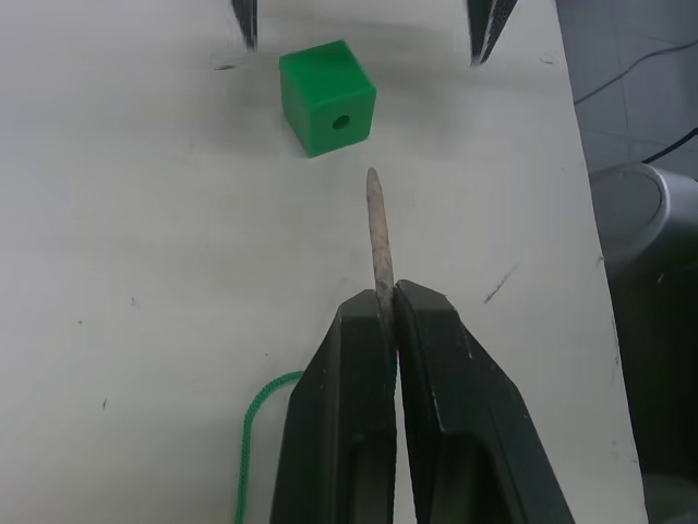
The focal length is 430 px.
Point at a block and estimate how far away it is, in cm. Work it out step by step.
Pixel: (328, 93)
Endpoints: (313, 48), (344, 145)
Apparent size = √((344 - 313)² + (145 - 48)²) = 102 px
True size ≈ 3.8 cm
Depth = focal length · true size / apparent size = 430 · 3.8 / 102 = 16.0 cm
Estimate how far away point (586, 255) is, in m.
0.165
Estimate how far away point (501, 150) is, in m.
0.184
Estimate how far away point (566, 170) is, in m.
0.182
